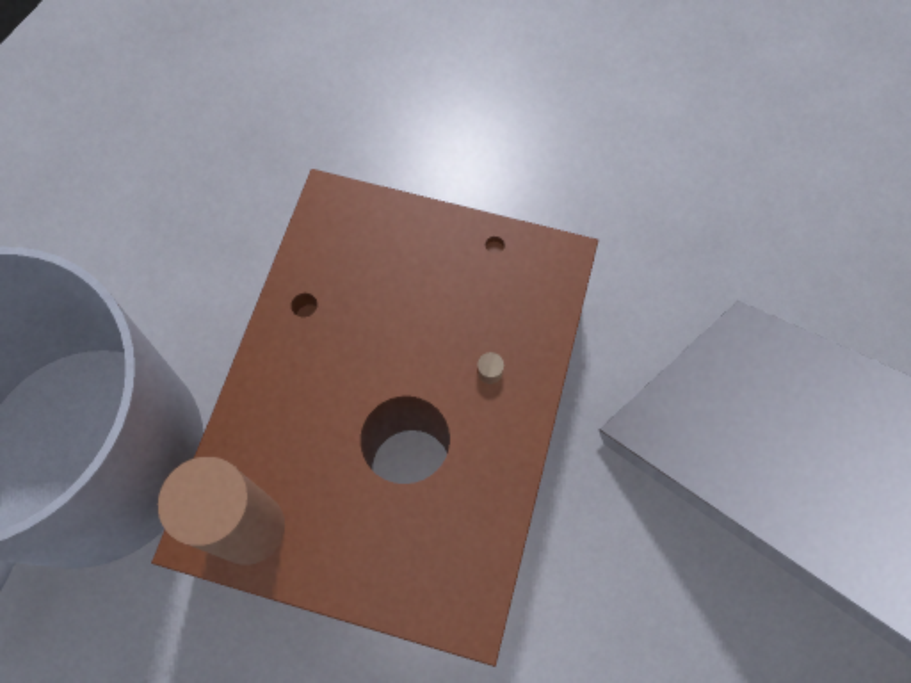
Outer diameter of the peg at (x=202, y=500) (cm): 2
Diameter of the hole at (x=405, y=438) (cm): 3
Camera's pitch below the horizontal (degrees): 69
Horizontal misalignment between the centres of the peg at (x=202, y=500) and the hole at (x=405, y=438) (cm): 5
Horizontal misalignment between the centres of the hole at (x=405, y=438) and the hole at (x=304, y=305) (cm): 6
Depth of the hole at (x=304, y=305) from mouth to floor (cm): 1
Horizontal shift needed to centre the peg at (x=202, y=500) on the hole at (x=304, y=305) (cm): 7
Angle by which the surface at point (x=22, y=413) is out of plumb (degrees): 90
